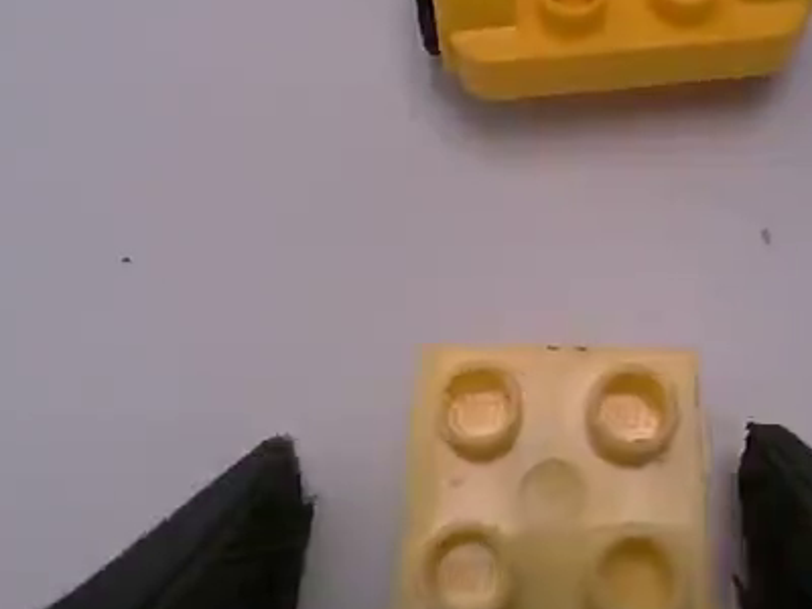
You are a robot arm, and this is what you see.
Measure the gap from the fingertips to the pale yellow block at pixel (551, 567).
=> 1.6 cm
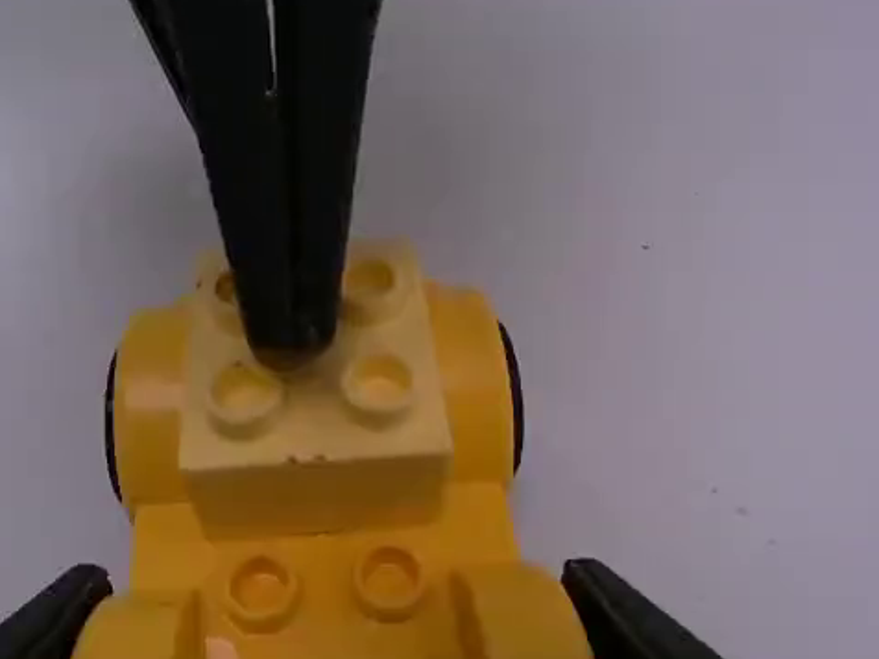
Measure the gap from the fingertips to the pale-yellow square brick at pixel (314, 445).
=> 2.3 cm
